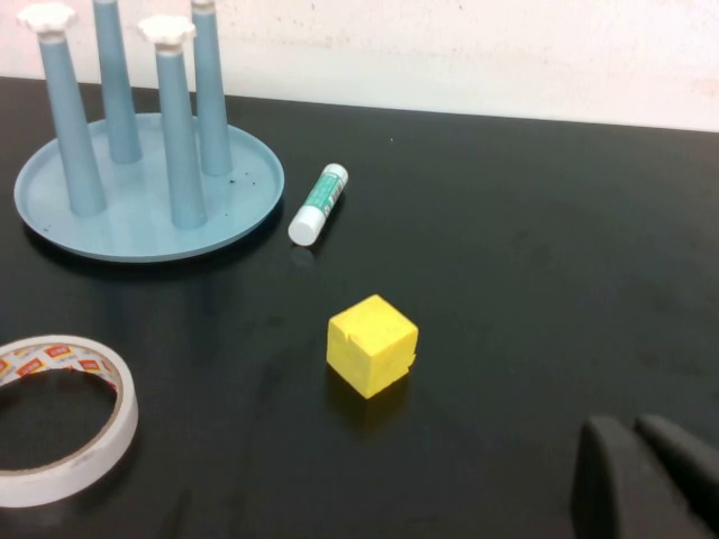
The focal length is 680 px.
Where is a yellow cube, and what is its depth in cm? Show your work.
Position in the image: (373, 337)
Edge pixels: (341, 313), (403, 375)
Apparent size = sqrt((403 - 341)^2 + (375 - 313)^2) = 88 px
Physical size ≈ 5.6 cm
Distance from the camera = focal length * physical size / apparent size = 680 * 5.6 / 88 = 43.3 cm
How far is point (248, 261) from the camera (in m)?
0.492
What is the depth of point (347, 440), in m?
0.384
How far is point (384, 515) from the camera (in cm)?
35.2
